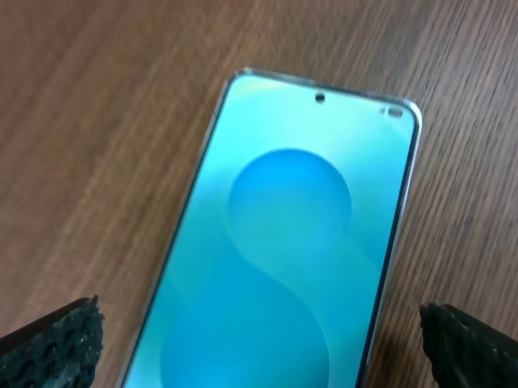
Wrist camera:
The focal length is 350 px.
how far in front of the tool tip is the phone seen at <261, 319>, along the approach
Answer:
8 millimeters
